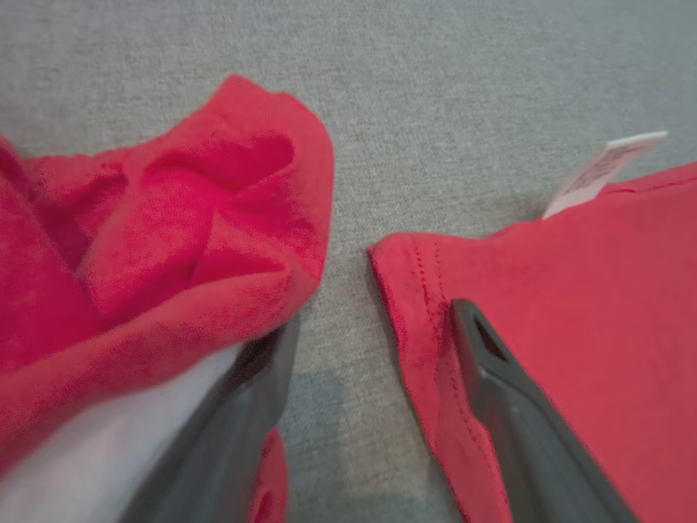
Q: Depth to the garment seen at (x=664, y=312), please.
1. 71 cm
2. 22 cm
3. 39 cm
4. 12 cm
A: 4
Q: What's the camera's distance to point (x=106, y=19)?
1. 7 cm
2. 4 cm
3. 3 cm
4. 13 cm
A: 4
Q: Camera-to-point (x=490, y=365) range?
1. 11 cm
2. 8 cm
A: 2
